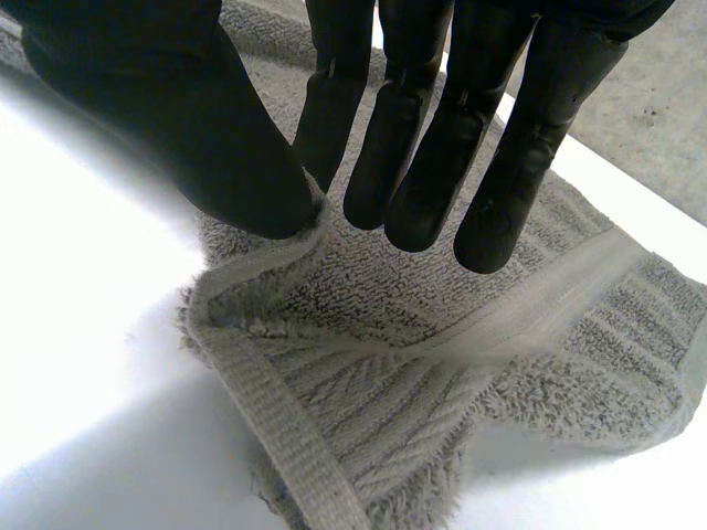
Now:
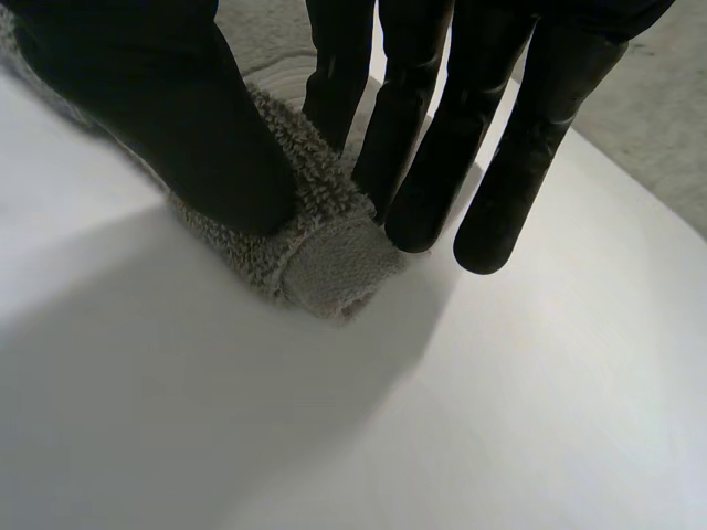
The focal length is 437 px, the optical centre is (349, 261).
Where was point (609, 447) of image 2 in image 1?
out of view
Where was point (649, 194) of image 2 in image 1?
out of view
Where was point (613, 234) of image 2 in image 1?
out of view
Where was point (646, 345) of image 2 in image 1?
out of view
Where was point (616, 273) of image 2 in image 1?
out of view
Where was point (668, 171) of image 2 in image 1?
out of view
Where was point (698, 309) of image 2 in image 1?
out of view
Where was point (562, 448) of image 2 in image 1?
out of view
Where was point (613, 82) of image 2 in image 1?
out of view
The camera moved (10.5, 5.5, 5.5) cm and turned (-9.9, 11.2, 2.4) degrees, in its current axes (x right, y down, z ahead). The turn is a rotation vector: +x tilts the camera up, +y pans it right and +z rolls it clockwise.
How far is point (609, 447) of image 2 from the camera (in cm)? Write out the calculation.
In image 1: out of view, so can't triangulate
Depth by eye: about 22.8 cm
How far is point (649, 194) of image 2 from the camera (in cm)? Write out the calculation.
In image 1: out of view, so can't triangulate
Depth by eye: about 53.7 cm
